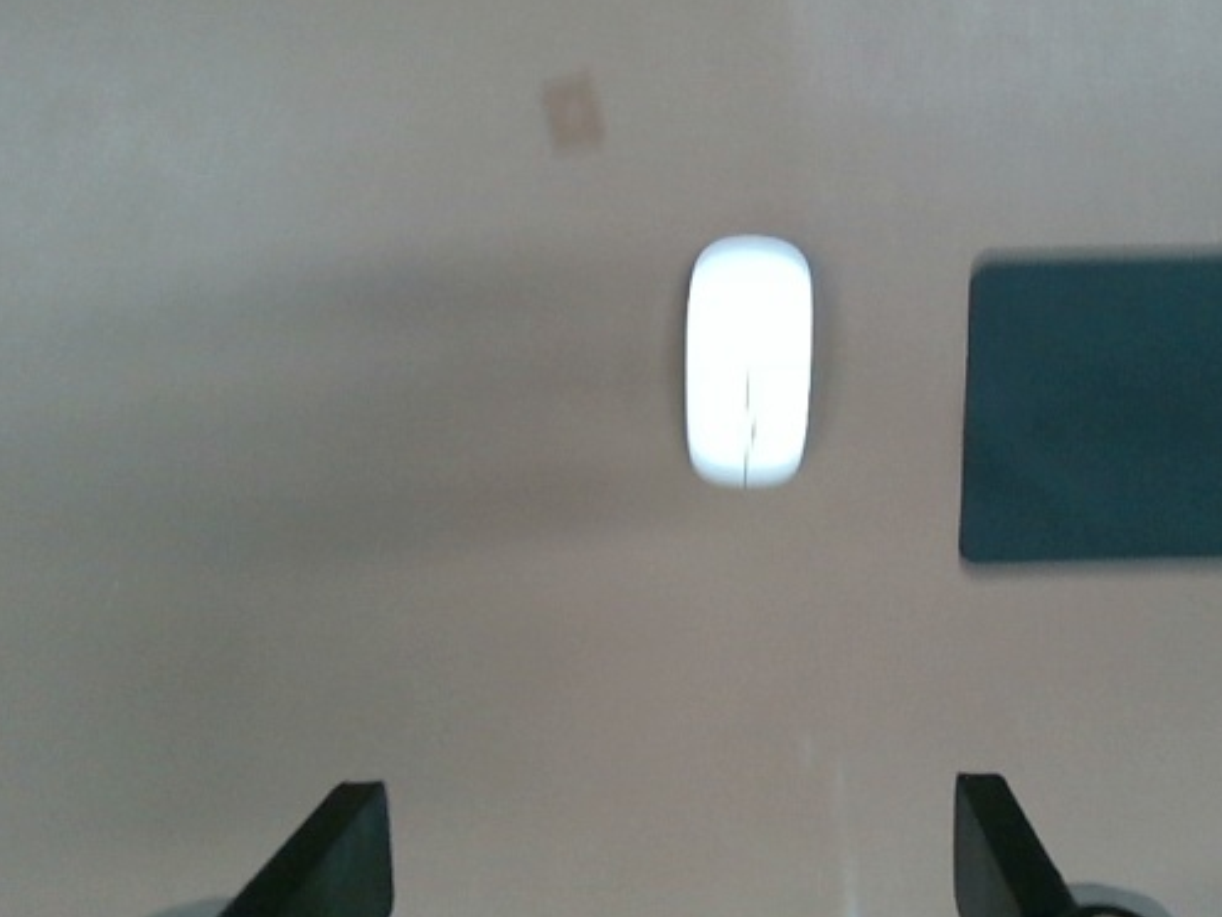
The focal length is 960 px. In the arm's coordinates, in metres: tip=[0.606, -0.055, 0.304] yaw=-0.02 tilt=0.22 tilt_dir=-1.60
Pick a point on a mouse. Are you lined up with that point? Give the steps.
Mouse: at (750, 363)
Where the gripper would land: (715, 375)
Offset right in the image ≈ 0.016 m
Offset up in the image ≈ 0.005 m
Image right, in the arm's axes = (cos(yaw), sin(yaw)) = (cos(-0.02), sin(-0.02)) = (1.000, -0.020)
Image up, in the arm's axes = (-sin(yaw), cos(yaw)) = (0.020, 1.000)
Move = offset right × image right + offset up × image up = 0.016 × (1.000, -0.020) + 0.005 × (0.020, 1.000) = (0.016, 0.005) m
New position = tip + move = (0.606, -0.055) + (0.016, 0.005) = (0.622, -0.050) m
Distance to move = √(0.016² + 0.005²) = 0.017 m
Lined up (within 0.02 m)? 0.017 < 0.02, so yes
